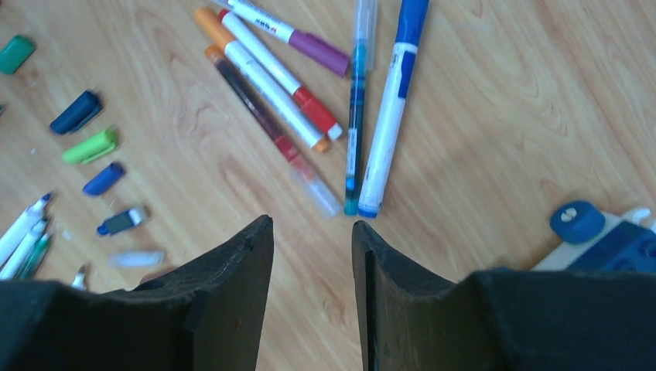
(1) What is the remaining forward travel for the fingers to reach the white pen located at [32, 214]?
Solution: 63mm or so.
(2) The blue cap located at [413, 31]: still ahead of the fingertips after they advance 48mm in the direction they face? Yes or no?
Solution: yes
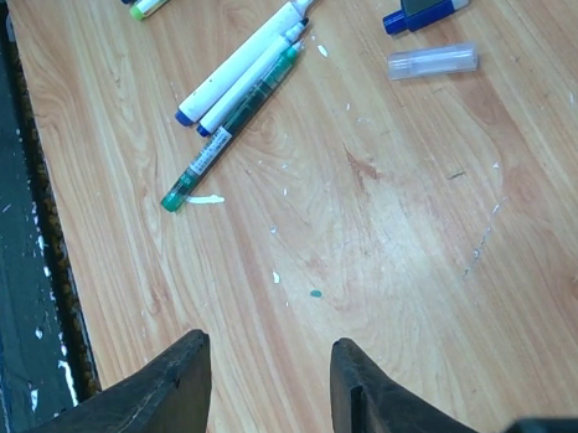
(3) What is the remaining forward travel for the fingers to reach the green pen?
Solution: 185mm or so.
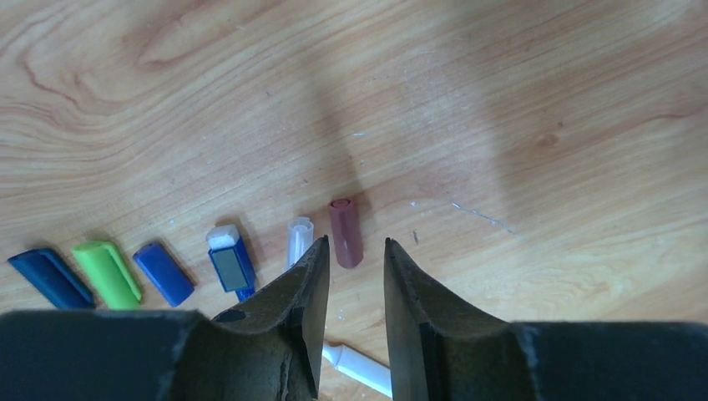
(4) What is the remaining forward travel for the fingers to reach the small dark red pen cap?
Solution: 17mm or so.
